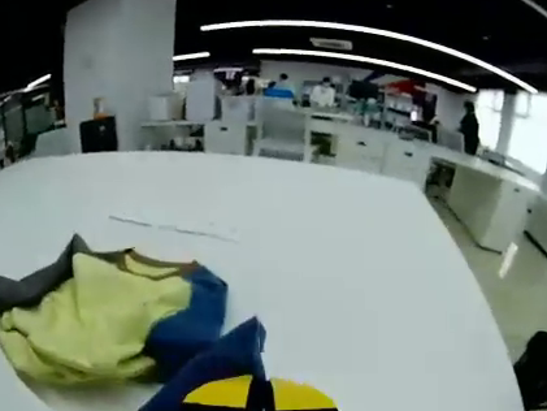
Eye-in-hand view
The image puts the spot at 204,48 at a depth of 5.038 meters.
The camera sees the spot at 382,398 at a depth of 0.204 meters.
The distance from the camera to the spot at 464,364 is 0.231 meters.
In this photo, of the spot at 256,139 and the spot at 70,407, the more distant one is the spot at 256,139.
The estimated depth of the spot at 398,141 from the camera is 2.110 meters.
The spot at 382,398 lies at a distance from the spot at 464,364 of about 0.128 meters.
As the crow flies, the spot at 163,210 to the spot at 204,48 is 5.728 meters.
